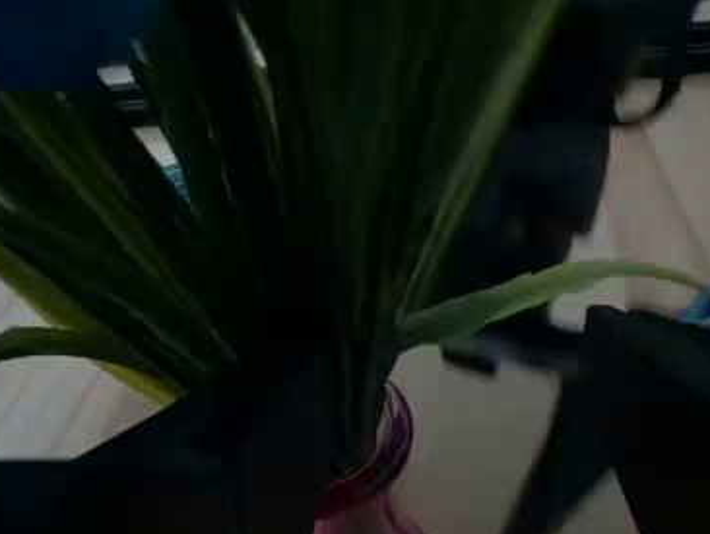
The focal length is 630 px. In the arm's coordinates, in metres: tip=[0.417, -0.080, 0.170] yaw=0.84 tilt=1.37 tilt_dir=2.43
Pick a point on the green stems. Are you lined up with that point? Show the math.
Green stems: pixel (311, 206)
Spot straight below the gripper: (469, 338)
Gap right in the picture ≈ -0.021 m
Gap up in the picture ≈ -0.005 m (measured in the arm's xy plane; from this camera angle, the point appears above the landing spot)
Picture right, in the arm's axes = (cos(yaw), sin(yaw)) = (cos(0.84), sin(0.84)) = (0.667, 0.745)
Picture up, in the arm's axes = (-sin(yaw), cos(yaw)) = (-0.745, 0.667)
Move = gap right × picture right + gap up × picture up = -0.021 × (0.667, 0.745) + (-0.005) × (-0.745, 0.667) = (-0.010, -0.019) m
New position = tip + move = (0.417, -0.080) + (-0.010, -0.019) = (0.407, -0.099) m
Distance to move = √((-0.010)² + (-0.019)²) = 0.021 m
Lined up (within 0.02 m)? 0.021 ≥ 0.02, so no
